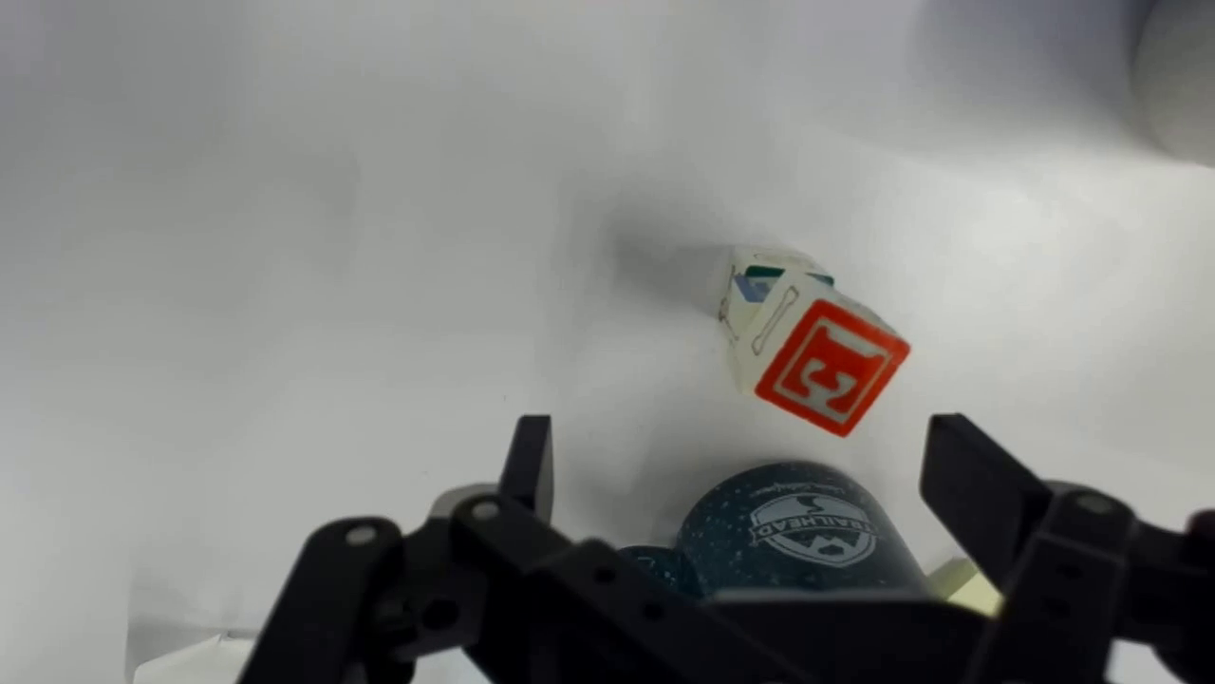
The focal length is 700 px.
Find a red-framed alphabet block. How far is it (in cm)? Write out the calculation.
Pixel: (830, 365)
Edges: (752, 314), (876, 397)
Apparent span = √((876 − 752)² + (397 − 314)²) = 149 px
Actual span ≈ 4.0 cm
Depth = focal length × actual span ÷ apparent span = 700 × 4.0 ÷ 149 = 18.8 cm
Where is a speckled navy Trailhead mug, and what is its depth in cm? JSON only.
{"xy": [816, 531], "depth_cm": 24.4}
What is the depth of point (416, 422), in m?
0.283
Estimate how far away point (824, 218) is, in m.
0.254
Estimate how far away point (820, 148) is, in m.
0.245
